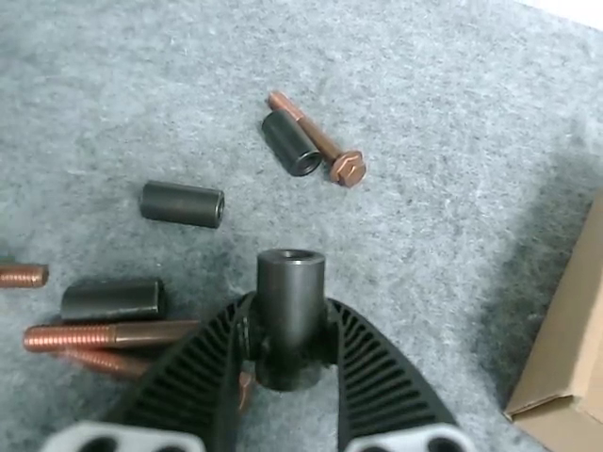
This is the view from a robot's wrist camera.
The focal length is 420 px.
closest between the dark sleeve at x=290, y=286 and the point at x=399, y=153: the dark sleeve at x=290, y=286
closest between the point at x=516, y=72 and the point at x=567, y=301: the point at x=567, y=301
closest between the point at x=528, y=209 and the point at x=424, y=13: the point at x=528, y=209
